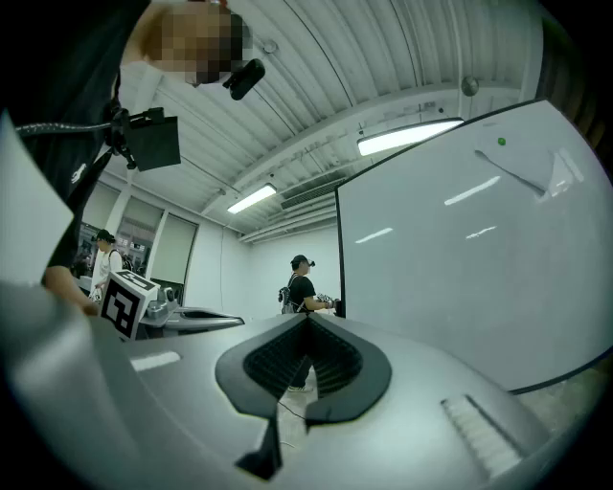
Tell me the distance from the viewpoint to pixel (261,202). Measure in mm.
2856 millimeters
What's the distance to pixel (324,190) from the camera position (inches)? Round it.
87 inches
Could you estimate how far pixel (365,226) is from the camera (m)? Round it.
0.56 meters
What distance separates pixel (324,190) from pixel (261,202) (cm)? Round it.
137 centimeters
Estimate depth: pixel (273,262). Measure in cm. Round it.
371 centimeters
